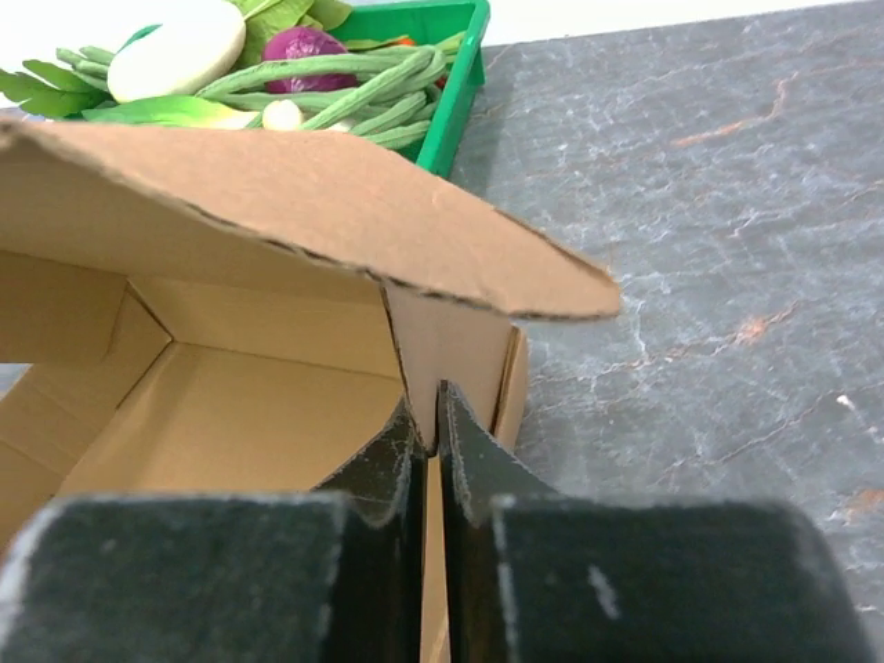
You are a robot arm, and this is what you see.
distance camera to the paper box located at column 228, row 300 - 308 mm
